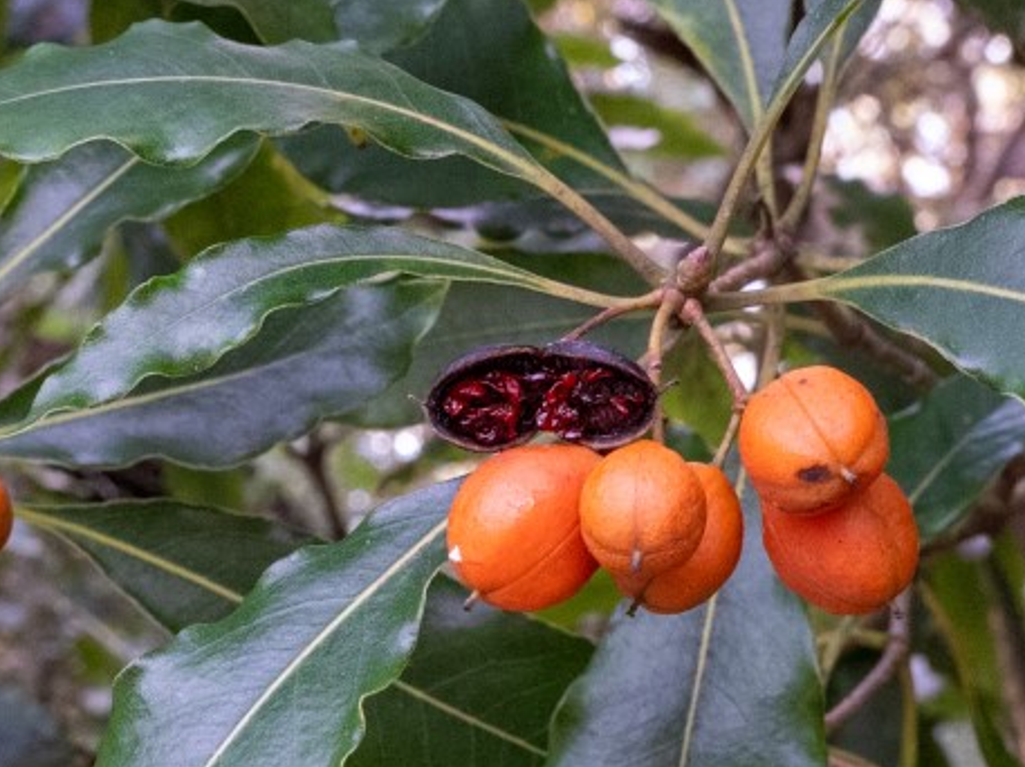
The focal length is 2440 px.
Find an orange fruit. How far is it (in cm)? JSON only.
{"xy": [521, 525], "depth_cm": 19.8}
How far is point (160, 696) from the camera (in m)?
0.214
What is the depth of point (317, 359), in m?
0.256
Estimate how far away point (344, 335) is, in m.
0.256
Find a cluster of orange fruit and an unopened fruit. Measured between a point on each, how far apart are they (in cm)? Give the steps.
Cluster of orange fruit: pixel (698, 512), depth: about 19.3 cm
Unopened fruit: pixel (846, 550), depth: about 19.9 cm
Gap in the image plane: about 1.4 cm
Depth gap = 19.9 - 19.3 = 0.6 cm
Total distance = sqrt(gap in the image plane^2 + depth gap^2) = sqrt(1.4^2 + 0.6^2) = 1.5 cm
